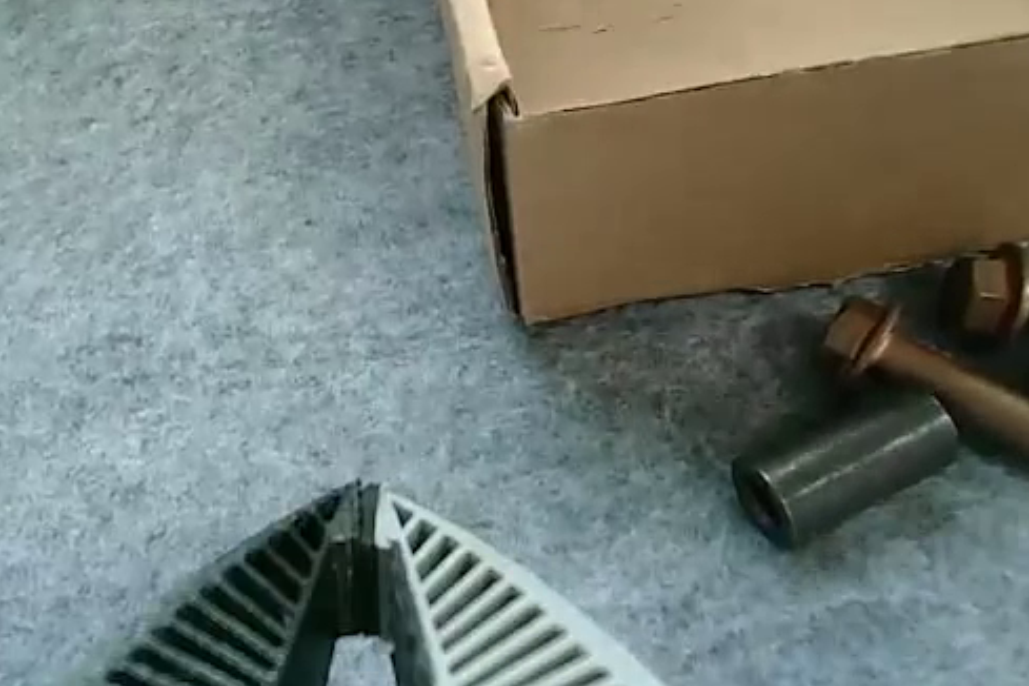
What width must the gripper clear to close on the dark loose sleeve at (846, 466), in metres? 0.017 m.
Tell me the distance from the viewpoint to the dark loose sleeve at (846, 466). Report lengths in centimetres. 15.9 cm.
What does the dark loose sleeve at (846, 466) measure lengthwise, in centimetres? 3.6 cm.
